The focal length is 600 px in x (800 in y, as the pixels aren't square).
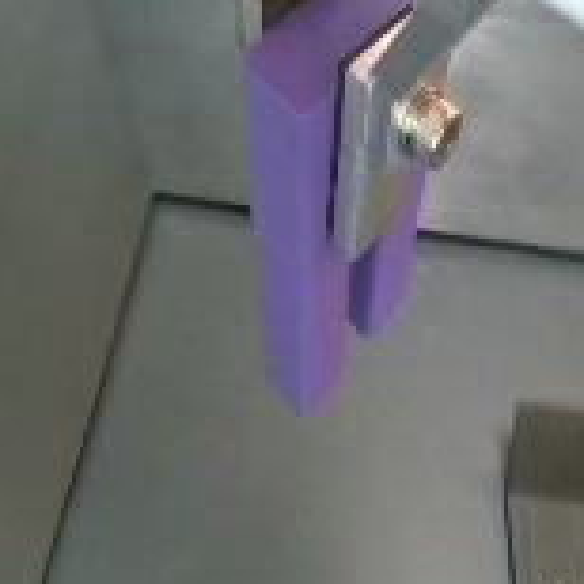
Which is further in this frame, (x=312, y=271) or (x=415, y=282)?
(x=415, y=282)

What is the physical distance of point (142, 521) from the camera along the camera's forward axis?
33.2 cm

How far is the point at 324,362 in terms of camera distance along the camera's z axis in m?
0.182

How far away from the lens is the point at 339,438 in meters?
0.360

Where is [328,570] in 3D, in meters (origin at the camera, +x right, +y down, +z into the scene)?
(0.020, 0.114, 0.322)

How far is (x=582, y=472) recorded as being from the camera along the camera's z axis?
33.4cm

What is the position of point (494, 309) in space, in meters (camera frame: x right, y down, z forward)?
(0.140, 0.009, 0.412)

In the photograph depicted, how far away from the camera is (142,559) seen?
1.055ft

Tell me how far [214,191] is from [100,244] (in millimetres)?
92

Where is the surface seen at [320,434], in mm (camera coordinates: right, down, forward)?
(17, 65, 362)

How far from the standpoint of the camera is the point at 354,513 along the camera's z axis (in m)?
0.338

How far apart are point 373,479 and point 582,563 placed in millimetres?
116

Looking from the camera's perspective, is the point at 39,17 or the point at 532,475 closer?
the point at 532,475

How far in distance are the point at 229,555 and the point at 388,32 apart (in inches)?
9.99

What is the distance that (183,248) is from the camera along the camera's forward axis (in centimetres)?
43.0

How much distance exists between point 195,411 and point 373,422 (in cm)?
11.0

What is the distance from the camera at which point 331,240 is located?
0.487 ft

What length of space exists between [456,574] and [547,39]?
11.00 inches

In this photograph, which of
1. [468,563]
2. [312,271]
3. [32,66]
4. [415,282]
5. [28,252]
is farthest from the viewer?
[415,282]

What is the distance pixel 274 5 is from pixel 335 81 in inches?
0.82

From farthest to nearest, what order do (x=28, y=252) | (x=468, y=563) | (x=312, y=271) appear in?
(x=28, y=252)
(x=468, y=563)
(x=312, y=271)

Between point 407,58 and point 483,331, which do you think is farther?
point 483,331

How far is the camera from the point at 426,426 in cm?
36.6
